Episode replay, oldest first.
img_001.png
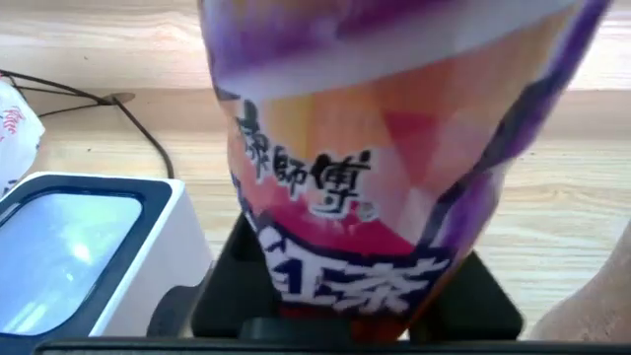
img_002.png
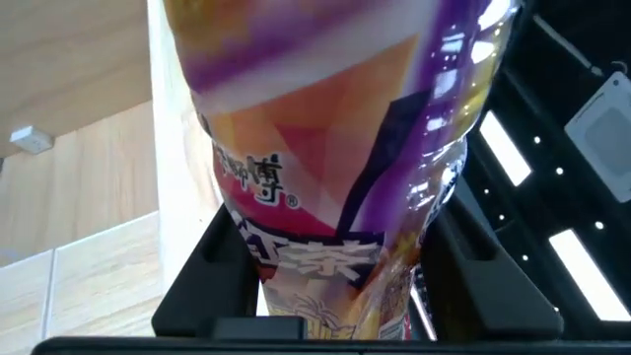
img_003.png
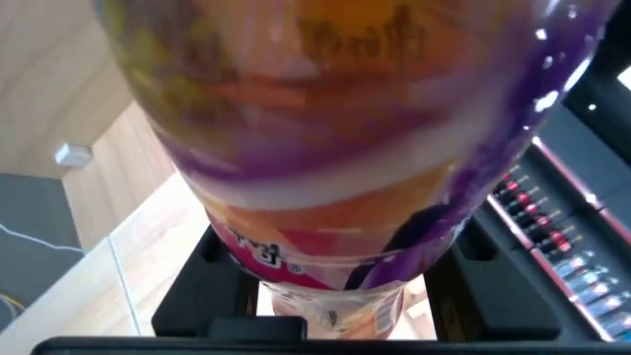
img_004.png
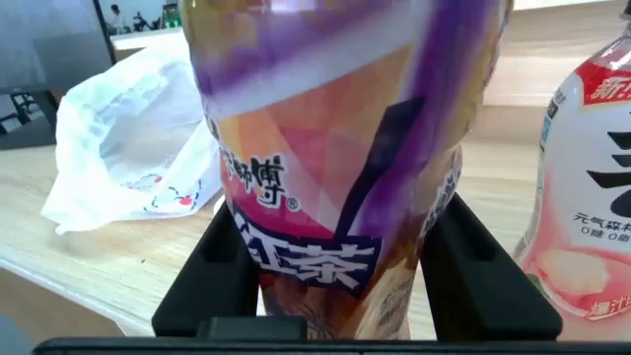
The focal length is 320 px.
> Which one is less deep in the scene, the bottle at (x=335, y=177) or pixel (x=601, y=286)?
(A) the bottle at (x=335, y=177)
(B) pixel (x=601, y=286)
A
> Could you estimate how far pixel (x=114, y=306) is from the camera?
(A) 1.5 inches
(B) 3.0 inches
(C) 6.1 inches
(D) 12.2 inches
D
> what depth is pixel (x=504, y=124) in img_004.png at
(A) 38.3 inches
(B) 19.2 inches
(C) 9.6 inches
B
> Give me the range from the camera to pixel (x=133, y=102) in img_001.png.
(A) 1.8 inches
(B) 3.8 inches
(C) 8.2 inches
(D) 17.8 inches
D
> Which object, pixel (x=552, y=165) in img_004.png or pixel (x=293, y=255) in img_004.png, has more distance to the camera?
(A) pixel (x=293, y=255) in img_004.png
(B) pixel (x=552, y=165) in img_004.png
B
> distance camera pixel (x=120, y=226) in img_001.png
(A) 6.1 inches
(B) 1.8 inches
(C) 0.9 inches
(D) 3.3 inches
A
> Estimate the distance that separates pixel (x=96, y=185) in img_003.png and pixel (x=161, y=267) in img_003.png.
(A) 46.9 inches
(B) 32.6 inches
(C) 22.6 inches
A
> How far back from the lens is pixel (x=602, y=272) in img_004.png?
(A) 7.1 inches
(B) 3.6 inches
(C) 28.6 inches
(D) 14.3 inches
A
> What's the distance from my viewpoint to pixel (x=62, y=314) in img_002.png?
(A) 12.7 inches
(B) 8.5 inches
A
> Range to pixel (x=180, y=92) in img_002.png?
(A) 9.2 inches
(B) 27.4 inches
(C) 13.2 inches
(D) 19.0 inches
D
